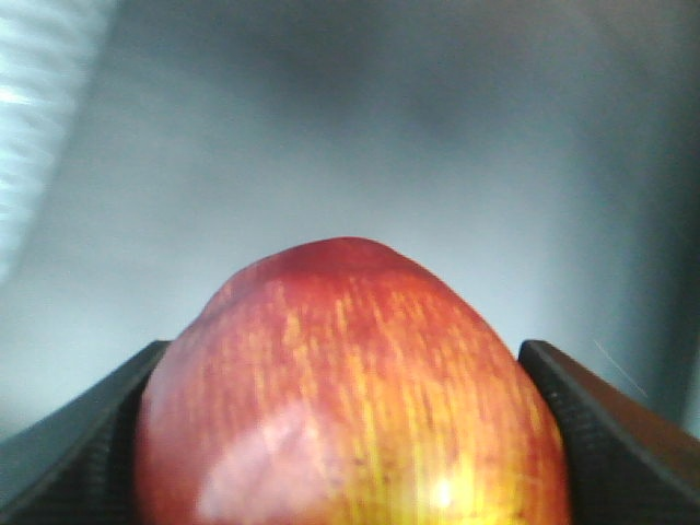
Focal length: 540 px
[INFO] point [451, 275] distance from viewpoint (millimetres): 327
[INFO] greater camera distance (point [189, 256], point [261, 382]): point [189, 256]
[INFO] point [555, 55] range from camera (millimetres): 335
